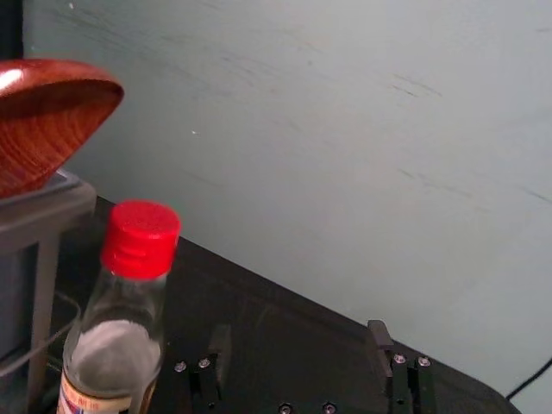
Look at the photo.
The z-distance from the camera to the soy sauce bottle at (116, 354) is 0.164 metres.
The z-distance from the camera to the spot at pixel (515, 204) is 0.581 metres.
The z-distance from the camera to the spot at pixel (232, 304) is 0.356 metres.
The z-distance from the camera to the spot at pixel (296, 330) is 0.353 metres.
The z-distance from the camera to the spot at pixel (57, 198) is 0.145 metres.
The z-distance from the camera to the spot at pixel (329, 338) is 0.359 metres.
